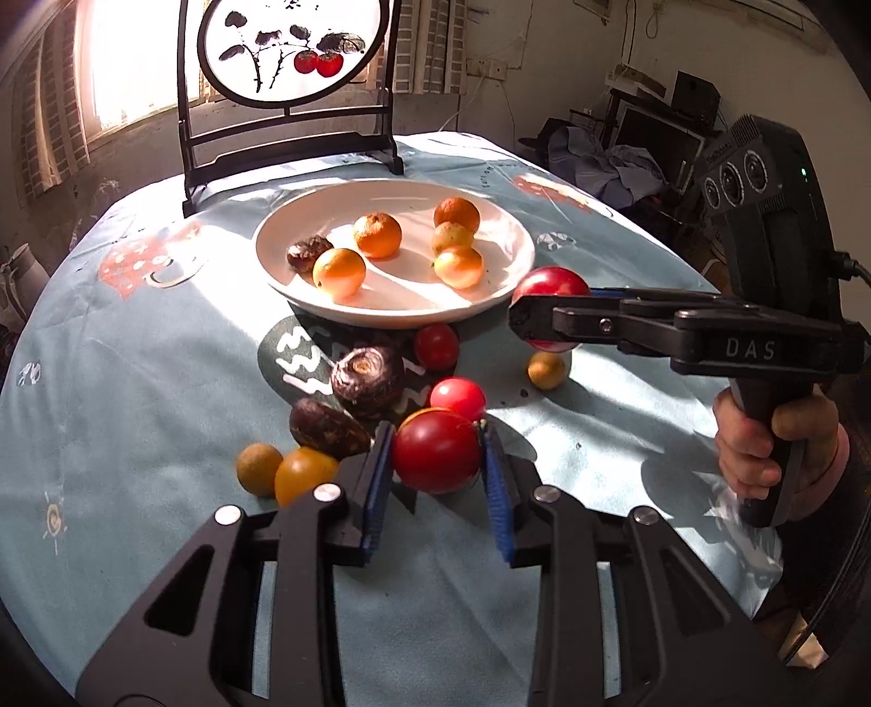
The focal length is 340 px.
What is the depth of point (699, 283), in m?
0.358
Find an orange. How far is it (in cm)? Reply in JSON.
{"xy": [376, 231], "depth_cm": 27.0}
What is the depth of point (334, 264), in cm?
22.5
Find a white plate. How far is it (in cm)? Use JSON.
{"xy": [400, 293], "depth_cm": 26.1}
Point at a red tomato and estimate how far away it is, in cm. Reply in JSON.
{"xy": [436, 450], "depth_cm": 10.2}
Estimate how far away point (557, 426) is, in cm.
19.7
